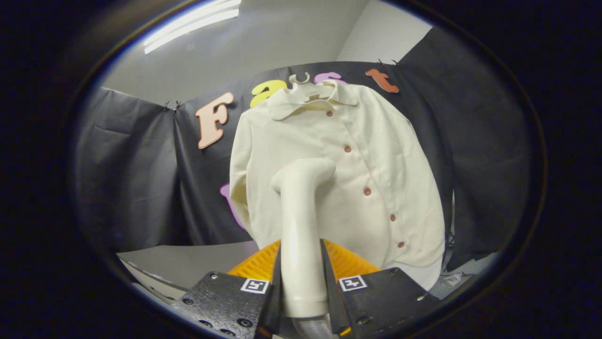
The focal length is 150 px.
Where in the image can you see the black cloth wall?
(131, 179)

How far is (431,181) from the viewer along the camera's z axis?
26.1cm

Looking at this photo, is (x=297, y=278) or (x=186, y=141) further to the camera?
(x=186, y=141)

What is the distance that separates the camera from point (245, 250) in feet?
1.01

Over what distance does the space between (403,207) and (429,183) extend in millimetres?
95

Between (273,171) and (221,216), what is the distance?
548mm

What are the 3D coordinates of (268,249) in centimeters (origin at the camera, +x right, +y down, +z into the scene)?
(-3.1, 7.4, 11.8)

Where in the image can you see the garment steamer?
(301, 221)

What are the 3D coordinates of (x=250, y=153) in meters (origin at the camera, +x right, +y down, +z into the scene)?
(-0.108, -0.051, 0.298)

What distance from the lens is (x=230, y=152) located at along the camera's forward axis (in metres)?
0.66

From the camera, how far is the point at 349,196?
26.8 cm

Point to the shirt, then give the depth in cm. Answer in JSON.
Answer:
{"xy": [338, 179], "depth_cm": 27.5}

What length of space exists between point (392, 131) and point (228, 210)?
72.9 cm

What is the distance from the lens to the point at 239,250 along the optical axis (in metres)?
0.31

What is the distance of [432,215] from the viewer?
0.24 m

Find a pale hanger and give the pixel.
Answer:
[305, 84]

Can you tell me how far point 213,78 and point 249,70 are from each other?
49.7cm

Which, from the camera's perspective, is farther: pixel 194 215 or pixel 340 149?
pixel 194 215

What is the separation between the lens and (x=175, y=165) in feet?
1.91

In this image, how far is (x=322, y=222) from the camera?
250 millimetres

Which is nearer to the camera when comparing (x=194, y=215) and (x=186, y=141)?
(x=194, y=215)
